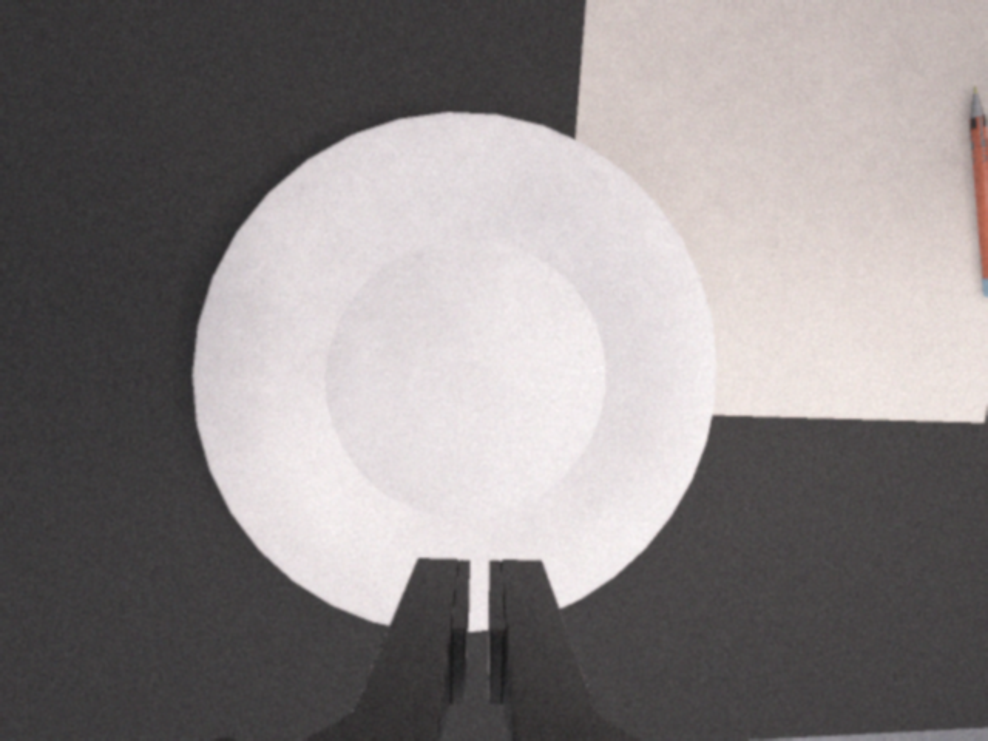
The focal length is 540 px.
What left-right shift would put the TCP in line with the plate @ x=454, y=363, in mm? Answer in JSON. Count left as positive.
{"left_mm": 14}
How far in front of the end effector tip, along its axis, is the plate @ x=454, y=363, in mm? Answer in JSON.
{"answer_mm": 173}
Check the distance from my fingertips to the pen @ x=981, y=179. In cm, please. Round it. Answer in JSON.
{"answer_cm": 38}
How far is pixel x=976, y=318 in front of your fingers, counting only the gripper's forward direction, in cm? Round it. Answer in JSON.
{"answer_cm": 23}
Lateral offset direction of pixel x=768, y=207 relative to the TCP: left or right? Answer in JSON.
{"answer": "right"}
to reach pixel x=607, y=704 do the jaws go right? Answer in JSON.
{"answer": true}
